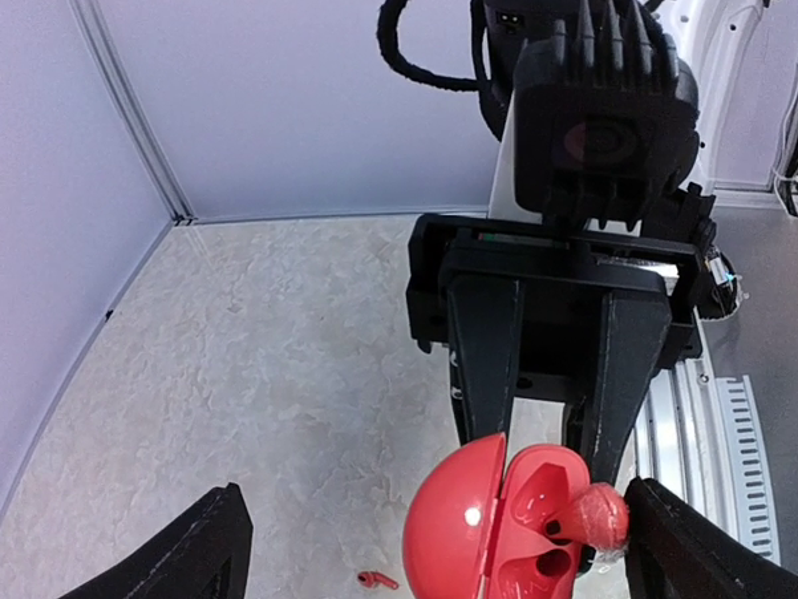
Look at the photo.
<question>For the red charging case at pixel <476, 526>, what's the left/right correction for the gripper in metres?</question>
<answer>0.008m right</answer>
